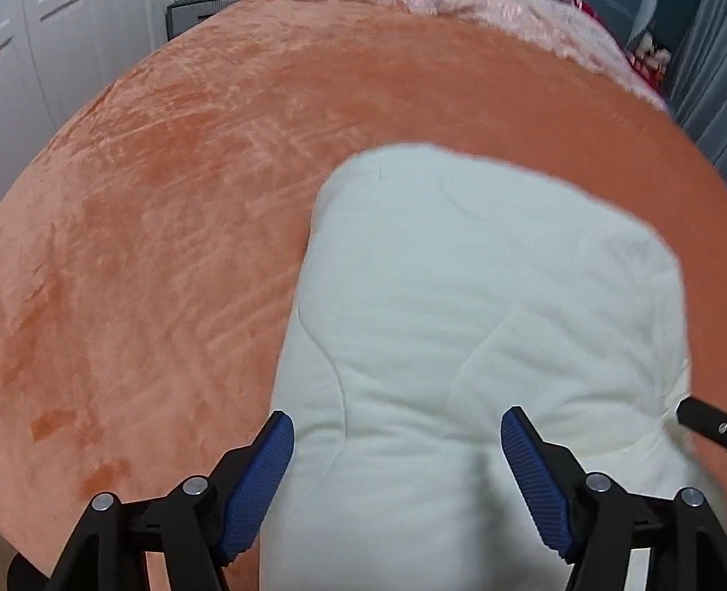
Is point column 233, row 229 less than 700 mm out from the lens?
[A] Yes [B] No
A
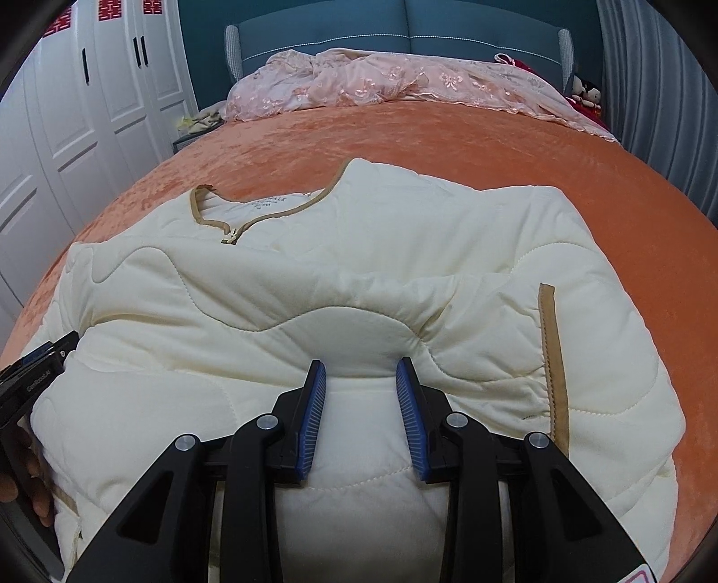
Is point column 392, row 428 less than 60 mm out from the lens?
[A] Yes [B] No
B
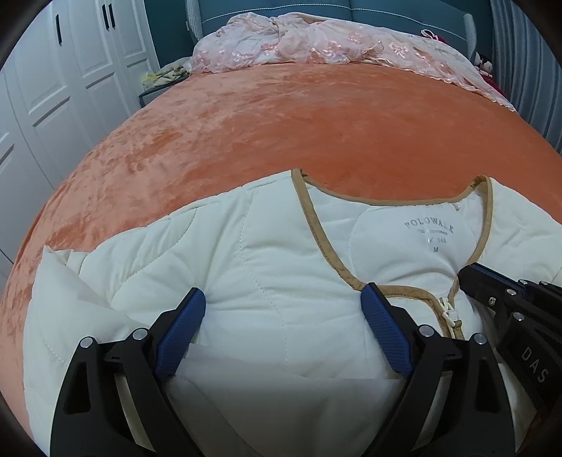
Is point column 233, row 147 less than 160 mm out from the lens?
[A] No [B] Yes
A
